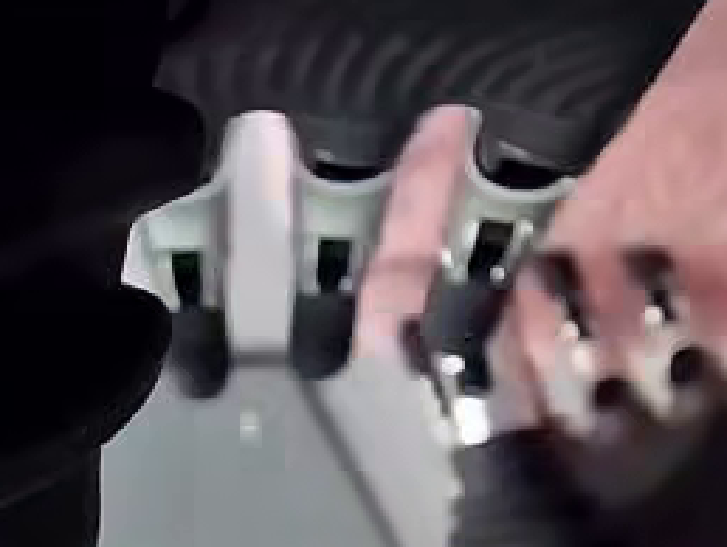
**Say which is nearer to the lens: the point at [500, 291] or the point at [455, 57].**
The point at [455, 57].

**Distance of the point at [288, 40] from the lens?**
76mm.

**Determine whether the point at [624, 424] is located at a distance greater than 500mm from the camera.**
No.

**Depth to the point at [714, 520], please.**
222mm.

**Camera distance of the point at [531, 221]?**
159mm.

**is the point at [570, 427] closer than 100mm to the camera**
No.

